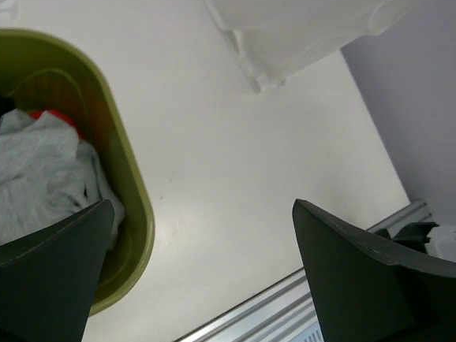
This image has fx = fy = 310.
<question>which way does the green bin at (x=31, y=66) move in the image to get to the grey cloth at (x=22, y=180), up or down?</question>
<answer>down</answer>
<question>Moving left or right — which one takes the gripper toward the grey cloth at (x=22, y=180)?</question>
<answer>left</answer>
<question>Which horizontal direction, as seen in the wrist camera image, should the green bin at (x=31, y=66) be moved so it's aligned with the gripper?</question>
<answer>right</answer>
